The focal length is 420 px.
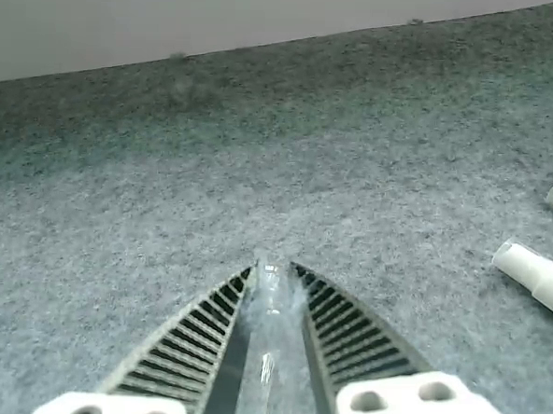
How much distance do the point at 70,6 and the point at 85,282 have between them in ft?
0.935

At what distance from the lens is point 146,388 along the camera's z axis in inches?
3.41

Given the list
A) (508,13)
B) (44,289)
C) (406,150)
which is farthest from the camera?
(508,13)

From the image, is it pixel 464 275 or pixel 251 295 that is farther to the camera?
pixel 464 275

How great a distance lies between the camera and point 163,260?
0.262 metres

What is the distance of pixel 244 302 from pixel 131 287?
5.95 inches

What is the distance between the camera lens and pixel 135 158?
341 millimetres

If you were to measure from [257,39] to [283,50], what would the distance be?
0.100 ft

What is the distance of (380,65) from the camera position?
0.420 m

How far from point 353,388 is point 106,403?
4.5 centimetres

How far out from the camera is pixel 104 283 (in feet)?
0.829

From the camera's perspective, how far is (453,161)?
309 mm

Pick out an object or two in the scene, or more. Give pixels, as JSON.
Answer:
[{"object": "clear bottle", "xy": [269, 290]}]

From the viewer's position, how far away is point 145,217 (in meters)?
0.291

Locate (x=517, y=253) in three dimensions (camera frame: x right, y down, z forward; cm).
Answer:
(13.0, 2.5, 22.9)

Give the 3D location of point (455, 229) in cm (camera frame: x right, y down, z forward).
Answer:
(11.1, 1.4, 26.3)

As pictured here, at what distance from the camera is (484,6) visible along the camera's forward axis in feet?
1.489

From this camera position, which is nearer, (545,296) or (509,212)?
(545,296)
